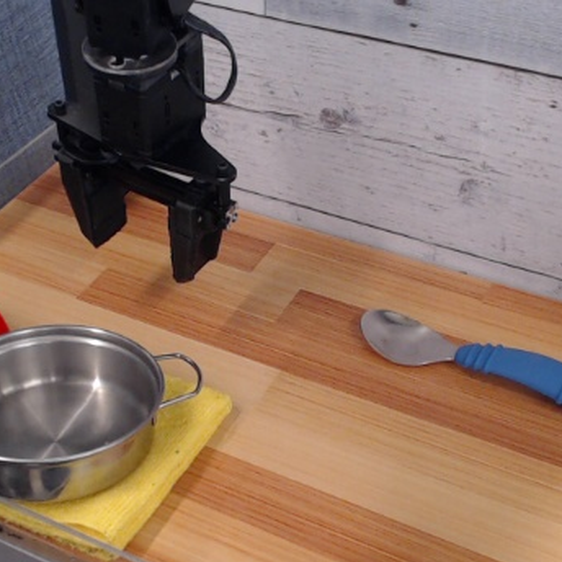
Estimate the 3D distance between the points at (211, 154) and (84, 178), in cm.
6.8
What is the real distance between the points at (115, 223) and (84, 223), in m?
0.021
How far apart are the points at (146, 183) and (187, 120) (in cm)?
3.5
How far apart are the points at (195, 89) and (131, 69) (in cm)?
4.9
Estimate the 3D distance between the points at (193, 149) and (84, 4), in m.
0.078
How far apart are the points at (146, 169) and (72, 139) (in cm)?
3.8
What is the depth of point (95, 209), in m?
0.488
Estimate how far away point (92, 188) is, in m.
0.479
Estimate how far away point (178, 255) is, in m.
0.468
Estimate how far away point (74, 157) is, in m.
0.464
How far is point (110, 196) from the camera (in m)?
0.495
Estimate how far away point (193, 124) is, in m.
0.458
